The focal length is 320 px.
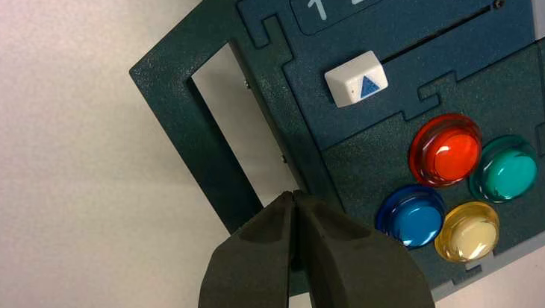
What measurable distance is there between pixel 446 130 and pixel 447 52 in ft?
0.100

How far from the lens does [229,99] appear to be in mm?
200

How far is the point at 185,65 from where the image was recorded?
10.8 centimetres

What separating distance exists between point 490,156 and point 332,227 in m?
0.090

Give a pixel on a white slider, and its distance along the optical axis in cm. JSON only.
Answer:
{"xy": [355, 78], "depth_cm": 10.7}

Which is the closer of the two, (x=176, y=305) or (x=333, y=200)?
(x=333, y=200)

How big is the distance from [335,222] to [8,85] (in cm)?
19.2

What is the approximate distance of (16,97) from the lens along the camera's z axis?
7.07 inches

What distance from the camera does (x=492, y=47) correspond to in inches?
4.95

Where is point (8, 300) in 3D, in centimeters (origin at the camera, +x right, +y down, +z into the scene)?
(-18.2, 10.1, 22.3)

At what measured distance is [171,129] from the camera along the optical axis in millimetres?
116

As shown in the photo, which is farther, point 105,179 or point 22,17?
point 105,179

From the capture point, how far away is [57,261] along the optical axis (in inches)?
8.62

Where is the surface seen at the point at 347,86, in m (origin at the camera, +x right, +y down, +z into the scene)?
(0.025, -0.022, 0.107)

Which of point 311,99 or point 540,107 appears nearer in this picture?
point 311,99

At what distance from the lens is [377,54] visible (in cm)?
11.8

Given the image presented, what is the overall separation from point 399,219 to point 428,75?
6.1cm

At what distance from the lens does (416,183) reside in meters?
0.141
